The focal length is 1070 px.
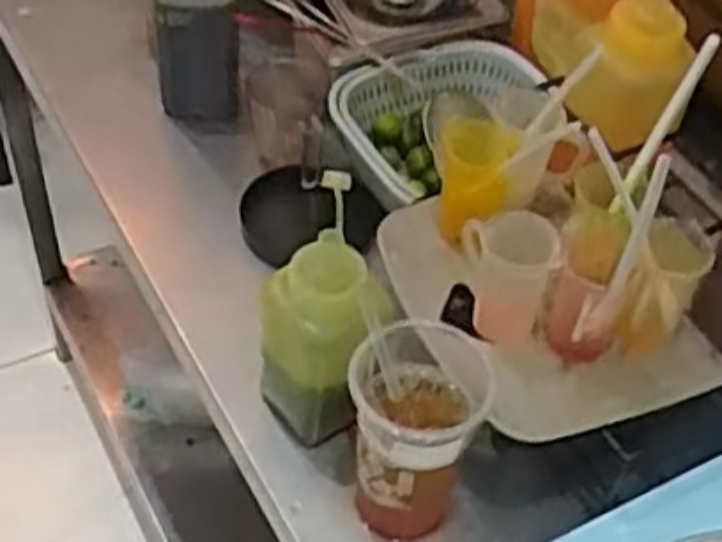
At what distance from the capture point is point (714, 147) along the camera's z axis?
0.889 metres

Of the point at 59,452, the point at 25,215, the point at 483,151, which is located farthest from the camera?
the point at 25,215

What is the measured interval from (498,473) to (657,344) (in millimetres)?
162

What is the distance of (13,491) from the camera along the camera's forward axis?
154.9 cm

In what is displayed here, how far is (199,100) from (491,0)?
304 millimetres

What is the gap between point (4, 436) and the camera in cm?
164.2

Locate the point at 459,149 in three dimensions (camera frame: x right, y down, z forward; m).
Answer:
(0.070, -0.087, 0.764)

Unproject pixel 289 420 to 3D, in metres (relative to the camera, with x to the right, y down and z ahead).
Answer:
(-0.055, 0.116, 0.825)

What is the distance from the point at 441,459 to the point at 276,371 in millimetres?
163

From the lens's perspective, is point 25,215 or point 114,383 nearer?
point 114,383

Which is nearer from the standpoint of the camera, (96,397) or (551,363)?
(551,363)

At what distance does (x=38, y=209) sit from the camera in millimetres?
1853

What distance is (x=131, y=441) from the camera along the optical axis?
1463 mm

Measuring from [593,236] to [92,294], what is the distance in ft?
3.567

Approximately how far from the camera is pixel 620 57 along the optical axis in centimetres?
78.2

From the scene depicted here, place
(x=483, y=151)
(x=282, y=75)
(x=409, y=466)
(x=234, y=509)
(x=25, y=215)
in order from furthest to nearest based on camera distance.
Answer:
(x=25, y=215) > (x=234, y=509) > (x=282, y=75) > (x=483, y=151) > (x=409, y=466)

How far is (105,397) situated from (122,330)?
0.546ft

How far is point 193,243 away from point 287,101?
183 millimetres

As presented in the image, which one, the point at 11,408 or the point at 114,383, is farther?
the point at 11,408

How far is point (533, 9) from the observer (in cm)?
103.8

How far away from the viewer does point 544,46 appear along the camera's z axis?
3.524 feet

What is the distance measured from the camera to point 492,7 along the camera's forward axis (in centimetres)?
105.1

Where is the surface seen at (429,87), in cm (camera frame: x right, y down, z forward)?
(6.6, -17.7, 103.6)
